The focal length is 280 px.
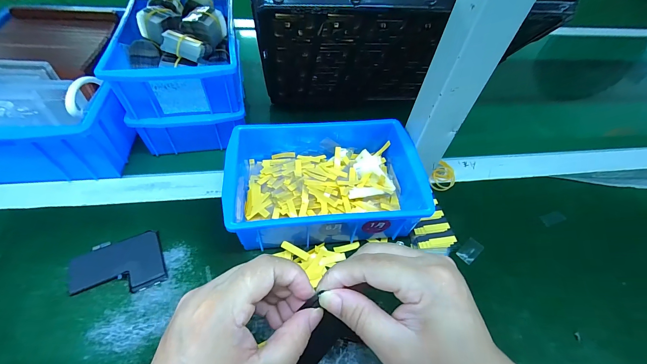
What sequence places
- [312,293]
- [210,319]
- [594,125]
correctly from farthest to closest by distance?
[594,125], [312,293], [210,319]

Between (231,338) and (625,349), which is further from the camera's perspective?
(625,349)

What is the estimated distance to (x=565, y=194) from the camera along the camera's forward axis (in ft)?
1.304

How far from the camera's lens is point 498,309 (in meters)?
0.277

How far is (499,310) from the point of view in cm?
27.6

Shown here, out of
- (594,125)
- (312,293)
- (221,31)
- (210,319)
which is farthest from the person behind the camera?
(594,125)

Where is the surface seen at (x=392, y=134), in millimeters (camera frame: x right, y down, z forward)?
(85, -59, 345)

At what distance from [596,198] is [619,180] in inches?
2.69

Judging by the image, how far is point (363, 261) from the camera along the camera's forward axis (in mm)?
166

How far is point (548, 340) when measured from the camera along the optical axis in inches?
10.49

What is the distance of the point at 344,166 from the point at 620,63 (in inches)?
56.28

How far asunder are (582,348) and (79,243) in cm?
49.2

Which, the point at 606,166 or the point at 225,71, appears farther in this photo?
the point at 606,166

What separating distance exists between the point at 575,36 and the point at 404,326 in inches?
59.37

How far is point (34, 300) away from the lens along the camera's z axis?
0.815 ft

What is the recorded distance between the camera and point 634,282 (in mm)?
310

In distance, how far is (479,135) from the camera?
168.7 cm

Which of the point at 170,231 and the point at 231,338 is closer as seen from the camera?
the point at 231,338

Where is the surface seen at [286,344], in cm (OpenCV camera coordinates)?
(-2.0, 9.0, 15.6)

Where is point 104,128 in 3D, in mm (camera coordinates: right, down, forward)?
(-243, -60, 312)

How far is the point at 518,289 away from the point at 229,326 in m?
0.298

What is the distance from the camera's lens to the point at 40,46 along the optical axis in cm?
45.8

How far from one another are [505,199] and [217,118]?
38.8 cm
